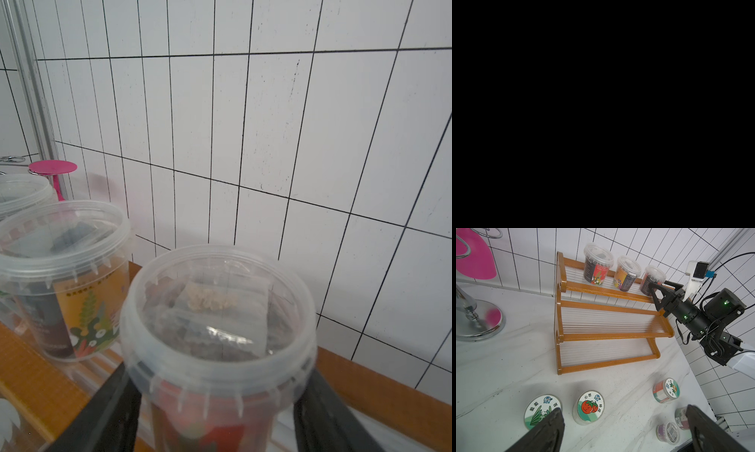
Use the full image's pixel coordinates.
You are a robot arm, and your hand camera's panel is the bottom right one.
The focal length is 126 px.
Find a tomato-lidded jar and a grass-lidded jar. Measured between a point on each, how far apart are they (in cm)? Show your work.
Tomato-lidded jar: at (590, 407), depth ≈ 35.6 cm
Grass-lidded jar: at (542, 412), depth ≈ 30.4 cm
Difference across the image ≈ 10.3 cm
Depth difference = 35.6 - 30.4 = 5.2 cm
Distance = √(difference across the image² + depth difference²) = √(10.3² + 5.2²) = 11.5 cm
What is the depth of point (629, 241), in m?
0.538
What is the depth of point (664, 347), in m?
0.776
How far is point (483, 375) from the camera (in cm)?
35.3
